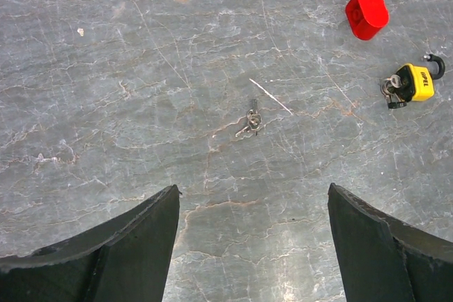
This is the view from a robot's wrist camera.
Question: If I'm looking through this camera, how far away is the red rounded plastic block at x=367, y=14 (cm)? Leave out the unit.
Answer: 39.5

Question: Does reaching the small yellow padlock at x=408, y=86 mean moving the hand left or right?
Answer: right

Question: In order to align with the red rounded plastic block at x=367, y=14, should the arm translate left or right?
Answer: right

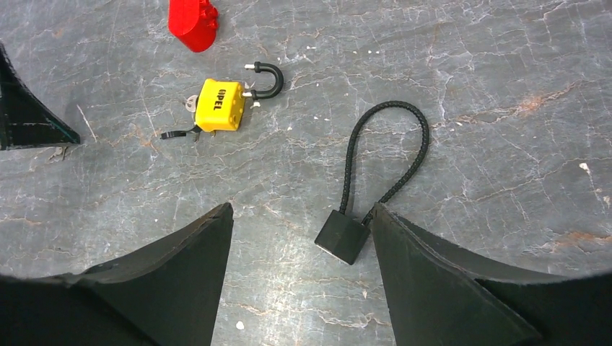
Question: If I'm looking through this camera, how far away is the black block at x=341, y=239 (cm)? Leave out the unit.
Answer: 23.5

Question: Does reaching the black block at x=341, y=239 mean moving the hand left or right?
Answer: right

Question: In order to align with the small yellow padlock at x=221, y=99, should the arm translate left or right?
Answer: left

